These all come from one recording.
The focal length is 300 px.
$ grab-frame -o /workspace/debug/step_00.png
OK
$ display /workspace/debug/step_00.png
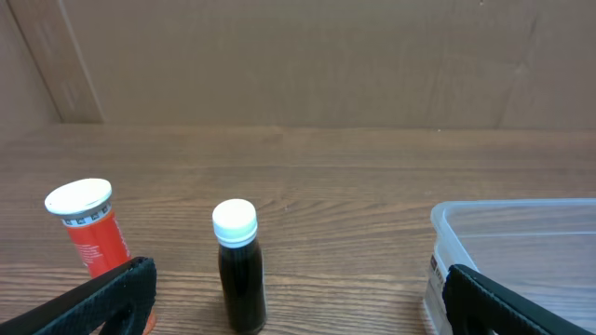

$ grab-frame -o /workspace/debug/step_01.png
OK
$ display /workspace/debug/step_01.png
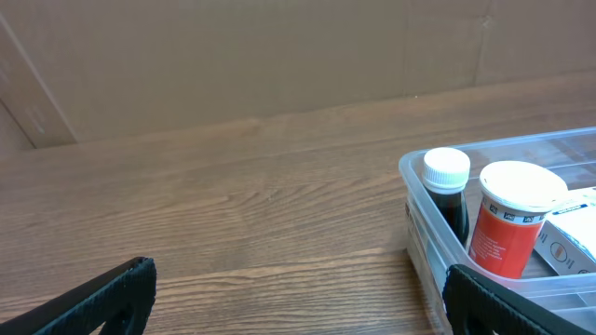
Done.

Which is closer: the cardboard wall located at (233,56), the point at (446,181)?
The point at (446,181) is nearer the lens.
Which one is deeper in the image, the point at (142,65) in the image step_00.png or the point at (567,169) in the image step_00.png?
The farther one is the point at (142,65) in the image step_00.png.
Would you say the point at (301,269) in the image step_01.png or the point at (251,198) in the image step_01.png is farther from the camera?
The more distant is the point at (251,198) in the image step_01.png.
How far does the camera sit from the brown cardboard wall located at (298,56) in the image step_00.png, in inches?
The depth is 21.5 inches.
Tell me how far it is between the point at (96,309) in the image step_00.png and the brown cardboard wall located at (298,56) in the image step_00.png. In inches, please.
It's about 21.0 inches.
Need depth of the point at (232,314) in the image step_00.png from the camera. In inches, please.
Somewhere near 9.1 inches.
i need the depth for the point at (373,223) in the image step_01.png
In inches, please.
It's 12.7 inches away.
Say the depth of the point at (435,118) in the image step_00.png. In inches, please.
Close to 23.5 inches.
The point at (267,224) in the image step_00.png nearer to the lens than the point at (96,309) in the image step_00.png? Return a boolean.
False
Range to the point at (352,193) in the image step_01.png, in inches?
It's 14.6 inches away.
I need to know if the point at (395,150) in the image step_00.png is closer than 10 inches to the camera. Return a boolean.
False
